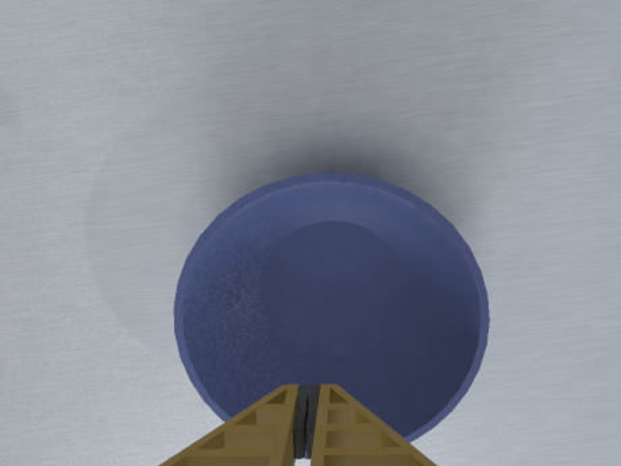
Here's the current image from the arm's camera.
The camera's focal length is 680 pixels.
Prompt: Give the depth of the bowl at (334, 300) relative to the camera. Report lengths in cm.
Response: about 26.3 cm

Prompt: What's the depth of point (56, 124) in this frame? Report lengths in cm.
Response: about 25.2 cm

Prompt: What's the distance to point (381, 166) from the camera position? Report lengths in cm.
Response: about 25.0 cm

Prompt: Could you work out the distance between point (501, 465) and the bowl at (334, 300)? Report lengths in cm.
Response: about 10.5 cm

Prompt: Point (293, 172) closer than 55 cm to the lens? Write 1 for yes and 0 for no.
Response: 1

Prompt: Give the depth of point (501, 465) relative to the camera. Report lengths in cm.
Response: about 28.6 cm

